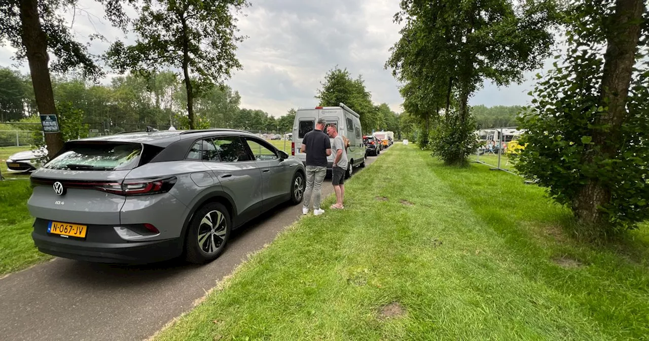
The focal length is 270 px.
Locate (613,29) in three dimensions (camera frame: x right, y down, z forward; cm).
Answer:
(344, -168, 320)

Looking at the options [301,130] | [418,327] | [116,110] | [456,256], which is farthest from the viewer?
[116,110]

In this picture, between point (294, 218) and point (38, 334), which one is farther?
point (294, 218)

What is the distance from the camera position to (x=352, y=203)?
5852 mm

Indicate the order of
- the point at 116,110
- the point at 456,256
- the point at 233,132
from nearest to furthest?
the point at 456,256 < the point at 233,132 < the point at 116,110

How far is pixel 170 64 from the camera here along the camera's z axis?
11453 millimetres

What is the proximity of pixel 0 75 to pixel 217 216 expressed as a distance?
81.9m

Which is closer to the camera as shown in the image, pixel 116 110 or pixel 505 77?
pixel 505 77

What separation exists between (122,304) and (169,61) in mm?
11584

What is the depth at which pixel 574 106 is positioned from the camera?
3455 mm

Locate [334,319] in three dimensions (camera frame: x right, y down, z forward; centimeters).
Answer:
(8, 119, 215)

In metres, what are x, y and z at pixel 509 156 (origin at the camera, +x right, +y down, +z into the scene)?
(2.94, -0.22, 4.27)

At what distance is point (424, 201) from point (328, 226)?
2.67m

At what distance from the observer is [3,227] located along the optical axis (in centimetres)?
426

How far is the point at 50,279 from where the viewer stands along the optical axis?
2.93 metres

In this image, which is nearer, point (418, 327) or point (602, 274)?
point (418, 327)

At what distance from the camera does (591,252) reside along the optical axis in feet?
10.6

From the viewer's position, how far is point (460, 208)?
17.8ft

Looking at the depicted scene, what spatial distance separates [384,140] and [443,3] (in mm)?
32681

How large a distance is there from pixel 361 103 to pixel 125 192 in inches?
1115

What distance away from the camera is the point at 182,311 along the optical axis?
2365 mm

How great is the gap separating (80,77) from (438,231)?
12.3m

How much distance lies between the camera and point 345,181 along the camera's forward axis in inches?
341
